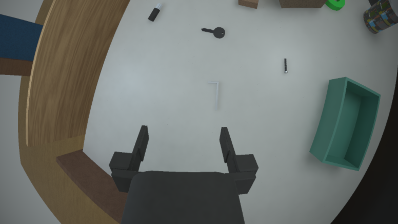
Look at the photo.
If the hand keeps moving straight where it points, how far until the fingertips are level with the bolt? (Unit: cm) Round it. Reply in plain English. Measured along the approach axis, the fingertips are short of the bolt by 18 cm.
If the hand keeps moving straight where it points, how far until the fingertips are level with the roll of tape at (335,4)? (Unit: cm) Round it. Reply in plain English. Measured along the approach axis, the fingertips are short of the roll of tape by 19 cm.
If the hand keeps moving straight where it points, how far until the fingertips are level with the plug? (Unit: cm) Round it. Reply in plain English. Measured along the approach axis, the fingertips are short of the plug by 32 cm.
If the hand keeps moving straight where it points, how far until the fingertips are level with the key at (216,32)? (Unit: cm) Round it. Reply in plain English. Measured along the approach axis, the fingertips are short of the key at (216,32) by 25 cm.
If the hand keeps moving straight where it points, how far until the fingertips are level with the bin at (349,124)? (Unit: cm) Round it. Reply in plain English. Measured along the approach axis, the fingertips are short of the bin by 8 cm.
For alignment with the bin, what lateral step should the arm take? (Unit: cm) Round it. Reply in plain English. In the left-right direction, the bin is displaced from the claw by 37 cm to the right.
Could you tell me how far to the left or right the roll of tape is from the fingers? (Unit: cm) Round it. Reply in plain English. For the fingers to line up with the roll of tape, the hand should shift 35 cm to the right.
